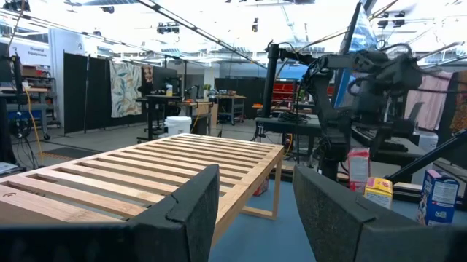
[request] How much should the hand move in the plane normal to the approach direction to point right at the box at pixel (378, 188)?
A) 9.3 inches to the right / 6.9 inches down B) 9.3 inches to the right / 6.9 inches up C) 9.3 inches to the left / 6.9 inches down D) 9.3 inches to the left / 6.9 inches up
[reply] A) 9.3 inches to the right / 6.9 inches down
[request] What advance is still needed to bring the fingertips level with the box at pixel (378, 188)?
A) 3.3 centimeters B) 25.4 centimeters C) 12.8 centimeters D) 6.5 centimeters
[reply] B) 25.4 centimeters
